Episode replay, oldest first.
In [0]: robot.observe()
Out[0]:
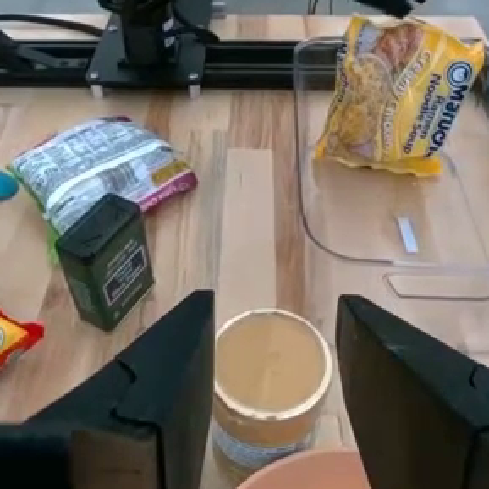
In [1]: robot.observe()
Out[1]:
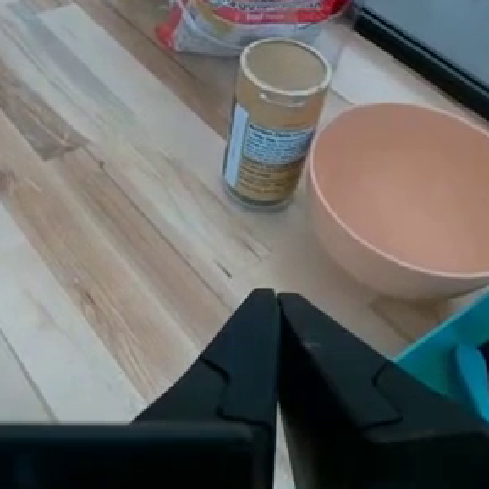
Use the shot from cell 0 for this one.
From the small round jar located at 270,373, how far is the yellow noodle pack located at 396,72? Estimated: 30.5 cm.
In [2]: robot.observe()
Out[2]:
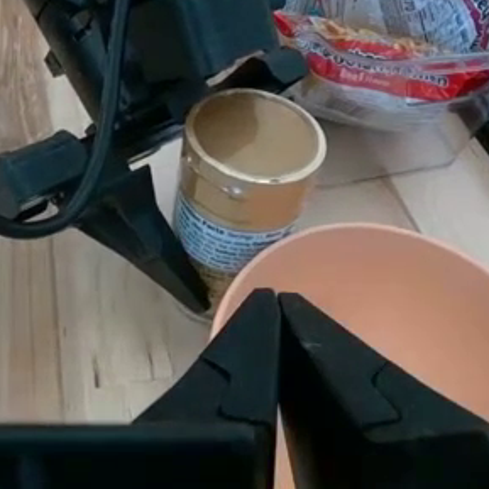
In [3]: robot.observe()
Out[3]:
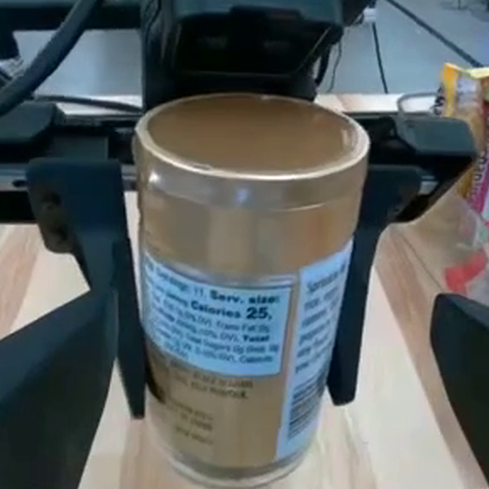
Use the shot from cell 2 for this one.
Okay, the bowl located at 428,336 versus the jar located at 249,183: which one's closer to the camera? The jar, I think.
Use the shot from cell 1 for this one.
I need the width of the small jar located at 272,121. roughly 5.4 cm
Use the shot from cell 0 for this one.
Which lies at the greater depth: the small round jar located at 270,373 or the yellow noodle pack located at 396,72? The farther one is the yellow noodle pack.
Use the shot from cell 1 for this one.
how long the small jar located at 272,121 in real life Roughly 11.6 cm.
